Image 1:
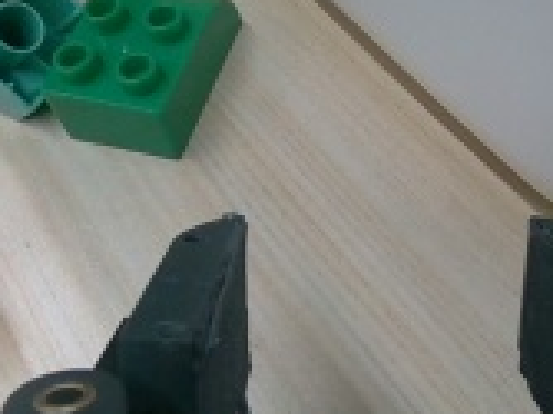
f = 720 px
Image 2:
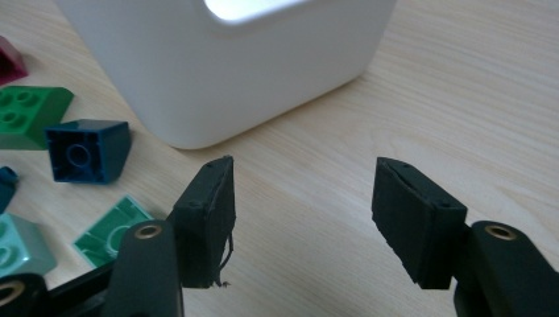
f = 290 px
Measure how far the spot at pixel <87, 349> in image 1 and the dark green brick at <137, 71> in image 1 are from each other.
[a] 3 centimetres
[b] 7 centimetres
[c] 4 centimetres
b
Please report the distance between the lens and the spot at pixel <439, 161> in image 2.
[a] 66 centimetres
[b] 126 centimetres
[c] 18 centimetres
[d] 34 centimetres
c
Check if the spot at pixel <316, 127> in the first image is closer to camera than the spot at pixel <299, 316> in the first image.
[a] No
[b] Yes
a
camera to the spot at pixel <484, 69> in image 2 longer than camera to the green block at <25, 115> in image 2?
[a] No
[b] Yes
b
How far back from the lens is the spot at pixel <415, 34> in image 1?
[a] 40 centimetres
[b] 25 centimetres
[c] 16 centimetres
c
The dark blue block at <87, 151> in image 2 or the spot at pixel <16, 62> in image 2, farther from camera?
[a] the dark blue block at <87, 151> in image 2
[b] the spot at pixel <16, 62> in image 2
b
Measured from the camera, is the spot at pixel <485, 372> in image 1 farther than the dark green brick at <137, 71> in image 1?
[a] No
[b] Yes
a
